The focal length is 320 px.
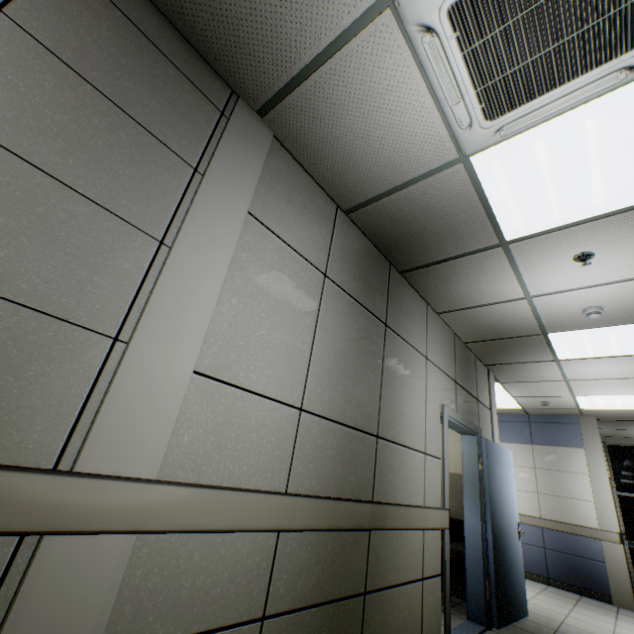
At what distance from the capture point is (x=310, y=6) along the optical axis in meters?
1.54

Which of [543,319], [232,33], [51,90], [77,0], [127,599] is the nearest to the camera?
[127,599]

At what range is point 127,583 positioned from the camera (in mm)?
1160

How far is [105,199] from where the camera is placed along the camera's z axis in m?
1.32

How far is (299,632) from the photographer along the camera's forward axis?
1.69m

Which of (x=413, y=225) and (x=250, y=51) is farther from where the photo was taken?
(x=413, y=225)

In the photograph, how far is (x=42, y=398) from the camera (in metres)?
1.07

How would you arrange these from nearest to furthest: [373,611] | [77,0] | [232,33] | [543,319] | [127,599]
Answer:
[127,599]
[77,0]
[232,33]
[373,611]
[543,319]

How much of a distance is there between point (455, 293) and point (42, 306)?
3.51 m

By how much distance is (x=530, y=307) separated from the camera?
11.8ft

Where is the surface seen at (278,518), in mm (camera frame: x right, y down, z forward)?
(-198, 1048, 1647)

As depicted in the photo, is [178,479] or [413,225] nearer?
[178,479]

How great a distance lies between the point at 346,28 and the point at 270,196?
0.94 meters

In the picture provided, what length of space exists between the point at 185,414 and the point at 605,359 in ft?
17.9

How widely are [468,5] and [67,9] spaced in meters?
1.73

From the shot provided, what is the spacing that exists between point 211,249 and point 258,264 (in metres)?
0.33

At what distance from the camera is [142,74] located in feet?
5.05

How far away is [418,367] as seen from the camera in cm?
338

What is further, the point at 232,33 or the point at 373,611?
the point at 373,611

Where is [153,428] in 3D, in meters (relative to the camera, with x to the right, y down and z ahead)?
(-0.67, 0.45, 1.29)

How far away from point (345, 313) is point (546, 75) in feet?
5.79

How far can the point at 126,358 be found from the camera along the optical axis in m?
1.26

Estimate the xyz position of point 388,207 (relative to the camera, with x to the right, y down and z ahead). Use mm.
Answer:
(588, -896, 2596)
